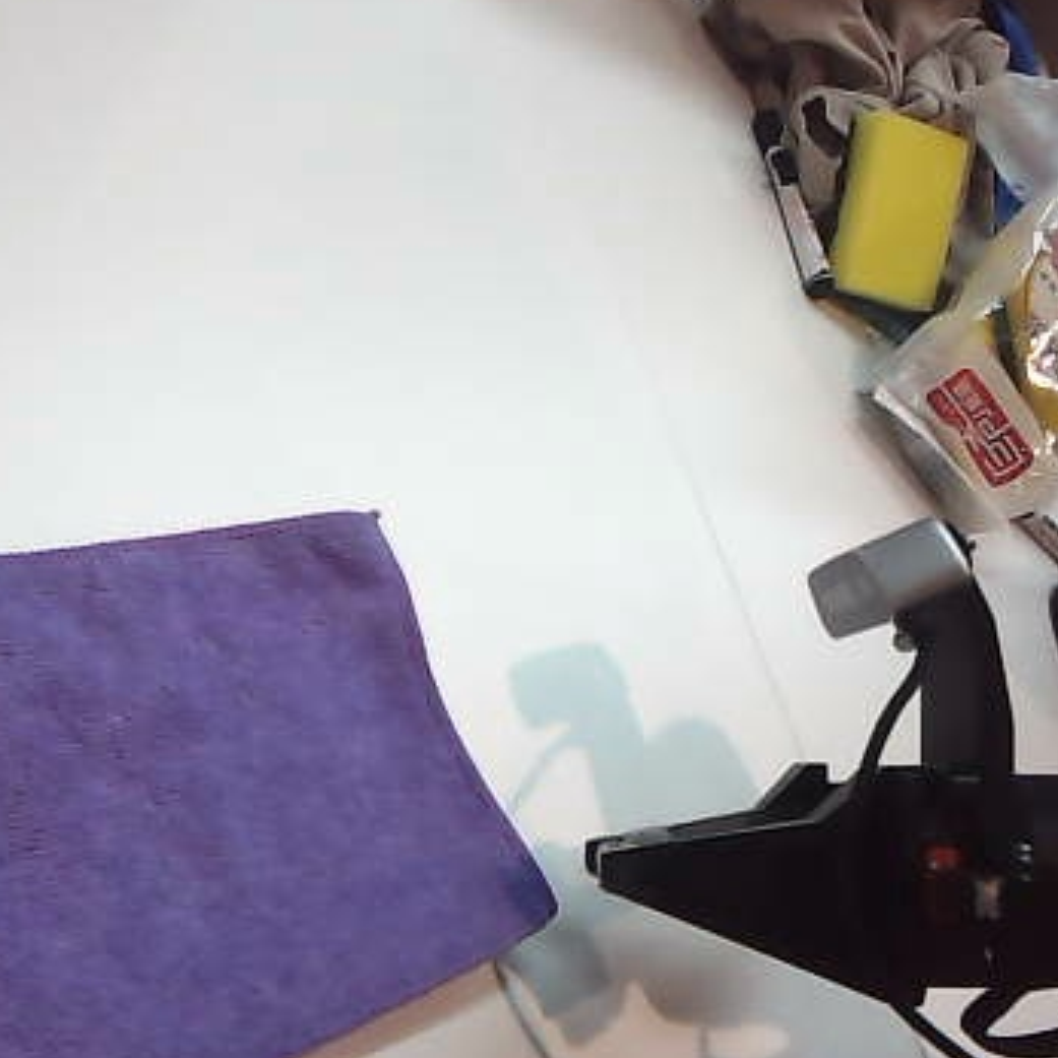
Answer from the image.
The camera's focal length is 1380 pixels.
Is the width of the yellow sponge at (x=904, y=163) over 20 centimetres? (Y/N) N
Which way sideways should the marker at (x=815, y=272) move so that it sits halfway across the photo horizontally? left
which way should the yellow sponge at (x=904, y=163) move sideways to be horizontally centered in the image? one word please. left
